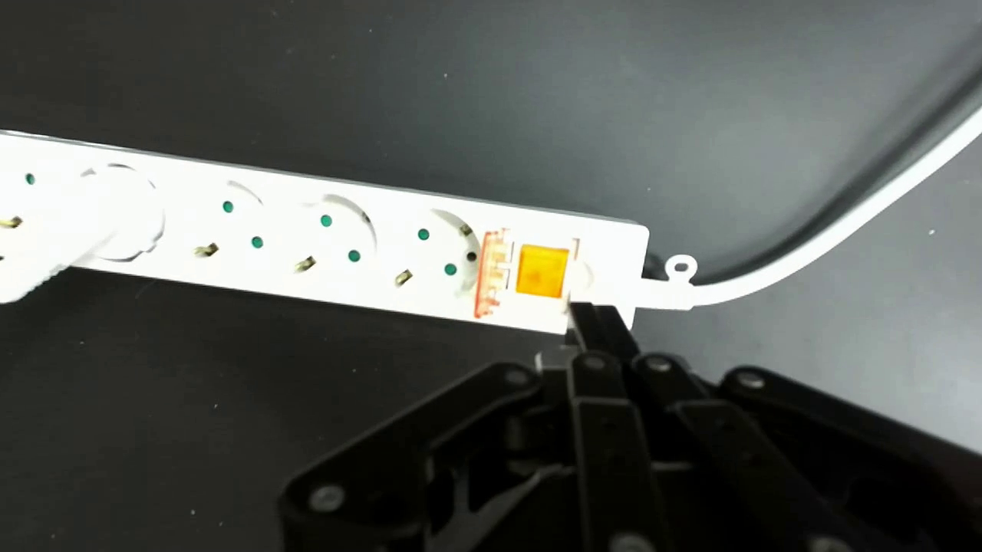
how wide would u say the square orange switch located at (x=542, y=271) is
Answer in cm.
1.9 centimetres
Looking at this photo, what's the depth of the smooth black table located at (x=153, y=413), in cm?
28.2 centimetres
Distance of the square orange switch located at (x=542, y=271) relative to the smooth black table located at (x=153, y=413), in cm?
20.9 centimetres
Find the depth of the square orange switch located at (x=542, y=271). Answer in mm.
230 millimetres
